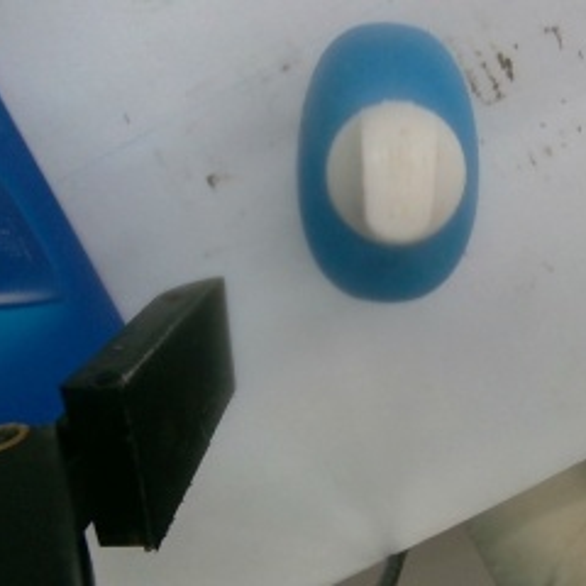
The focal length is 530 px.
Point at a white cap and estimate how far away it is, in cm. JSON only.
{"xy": [394, 155], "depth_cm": 11.5}
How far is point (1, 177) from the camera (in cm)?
25.6
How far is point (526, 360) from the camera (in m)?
0.324
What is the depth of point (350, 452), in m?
0.327
